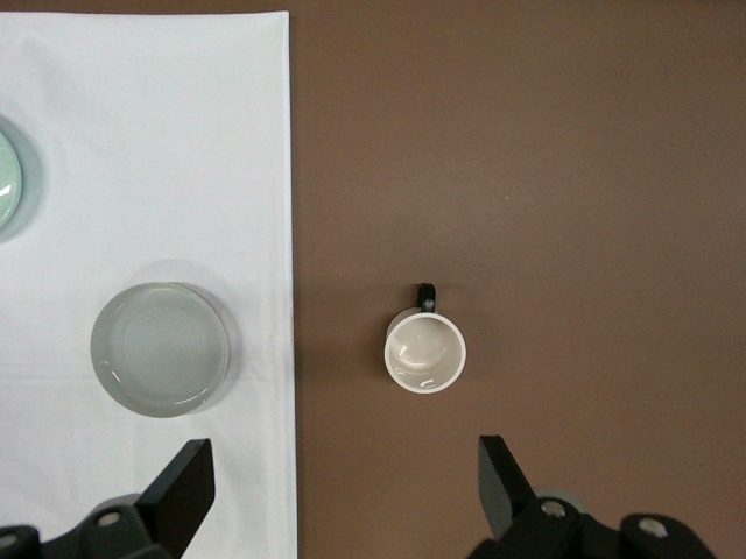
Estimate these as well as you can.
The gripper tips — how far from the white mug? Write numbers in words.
Forty-five centimetres.
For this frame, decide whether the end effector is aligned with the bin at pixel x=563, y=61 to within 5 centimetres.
No bin visible.
